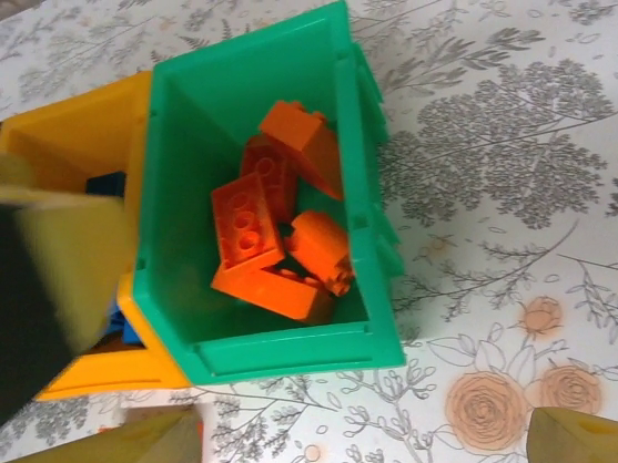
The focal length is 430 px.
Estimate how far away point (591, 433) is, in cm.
7.7
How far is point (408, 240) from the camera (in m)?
0.256
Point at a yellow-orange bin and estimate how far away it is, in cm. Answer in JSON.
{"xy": [82, 137], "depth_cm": 28.8}
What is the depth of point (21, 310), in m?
0.088
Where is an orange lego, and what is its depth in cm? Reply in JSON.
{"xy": [300, 133], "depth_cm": 22.0}
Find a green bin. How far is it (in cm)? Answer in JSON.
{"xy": [213, 94], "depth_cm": 26.0}
